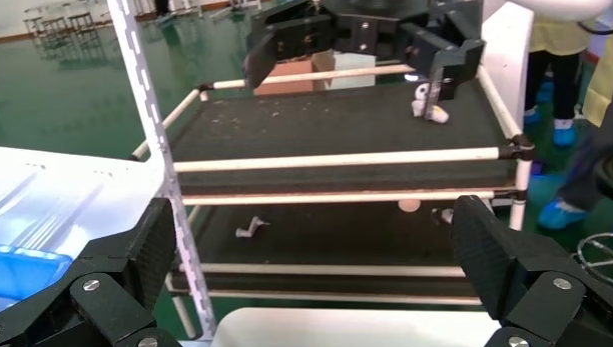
[request] Point <215, 241> is how far from the camera? Tell me briefly.
[reply] Point <215, 241> sits about 156 cm away.
[request] How far does the camera sit from point <89, 204>? Tell me briefly.
[reply] Approximately 60 cm.
[request] For this image, determine the depth of point <321, 123>. Tell me briefly.
[reply] It's roughly 146 cm from the lens.
[request] Is it point <61, 176> or point <409, 269> that's farther from the camera? Tell me briefly.
[reply] The more distant is point <409, 269>.
[request] Depth to point <25, 211>, please. Tell me briefly.
[reply] I'd estimate 57 cm.
[request] Distance, point <61, 176> to point <289, 238>? Tell me briefly.
[reply] They're about 102 cm apart.
[request] Tell me the distance from the viewpoint to point <289, 238>. Tell me briefly.
[reply] It's about 158 cm away.
[request] How far off is point <321, 123> from point <215, 241>? Tell me briefly.
[reply] It comes to 57 cm.
